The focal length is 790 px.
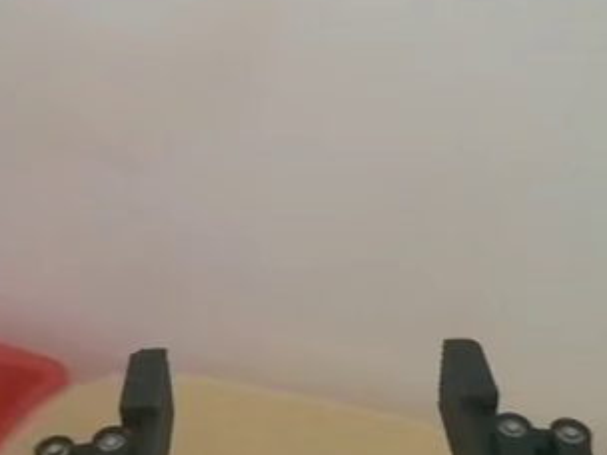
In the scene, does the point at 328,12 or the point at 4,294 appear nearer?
the point at 328,12

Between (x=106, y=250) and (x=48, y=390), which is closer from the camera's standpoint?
(x=48, y=390)

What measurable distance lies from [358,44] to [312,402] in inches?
5.63

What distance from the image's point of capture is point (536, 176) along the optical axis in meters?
0.30

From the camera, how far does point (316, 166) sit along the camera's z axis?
324 mm

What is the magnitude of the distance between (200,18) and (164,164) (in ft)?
0.22

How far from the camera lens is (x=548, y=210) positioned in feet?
1.02

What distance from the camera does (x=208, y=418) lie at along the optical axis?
326 mm

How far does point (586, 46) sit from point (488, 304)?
0.365 ft

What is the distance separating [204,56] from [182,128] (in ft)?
0.11

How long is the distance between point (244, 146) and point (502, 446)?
205mm

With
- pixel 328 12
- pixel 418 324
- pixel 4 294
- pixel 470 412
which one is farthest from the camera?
pixel 4 294

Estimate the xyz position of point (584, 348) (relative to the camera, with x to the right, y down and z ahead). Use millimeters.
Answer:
(116, 50, 330)

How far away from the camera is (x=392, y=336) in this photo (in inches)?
13.68

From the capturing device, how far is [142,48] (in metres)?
0.32

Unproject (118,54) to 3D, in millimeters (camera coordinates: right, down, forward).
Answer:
(-77, -72, 323)

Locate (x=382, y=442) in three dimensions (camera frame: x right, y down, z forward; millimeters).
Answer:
(32, 87, 318)

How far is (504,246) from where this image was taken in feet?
1.05

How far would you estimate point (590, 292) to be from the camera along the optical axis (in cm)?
32.0

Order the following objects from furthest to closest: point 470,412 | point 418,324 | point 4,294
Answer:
1. point 4,294
2. point 418,324
3. point 470,412

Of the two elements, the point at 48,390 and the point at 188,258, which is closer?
the point at 48,390

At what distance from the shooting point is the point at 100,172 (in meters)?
0.35

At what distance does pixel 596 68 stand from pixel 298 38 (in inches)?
4.32
